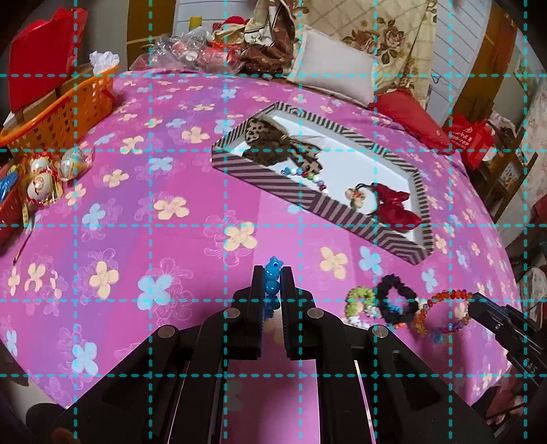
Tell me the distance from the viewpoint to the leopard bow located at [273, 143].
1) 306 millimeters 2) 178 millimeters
1
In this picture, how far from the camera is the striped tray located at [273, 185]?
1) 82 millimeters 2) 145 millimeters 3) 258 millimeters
3
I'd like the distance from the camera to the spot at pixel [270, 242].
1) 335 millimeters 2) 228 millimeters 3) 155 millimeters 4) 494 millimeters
2
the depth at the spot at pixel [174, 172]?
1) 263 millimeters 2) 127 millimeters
1
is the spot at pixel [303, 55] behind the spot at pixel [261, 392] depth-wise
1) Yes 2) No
1
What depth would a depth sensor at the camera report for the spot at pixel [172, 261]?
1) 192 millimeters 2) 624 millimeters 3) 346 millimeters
1
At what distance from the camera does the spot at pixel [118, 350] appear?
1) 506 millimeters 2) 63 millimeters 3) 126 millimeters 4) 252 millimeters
3
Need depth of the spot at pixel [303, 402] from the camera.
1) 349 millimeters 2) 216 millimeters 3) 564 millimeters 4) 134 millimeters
4
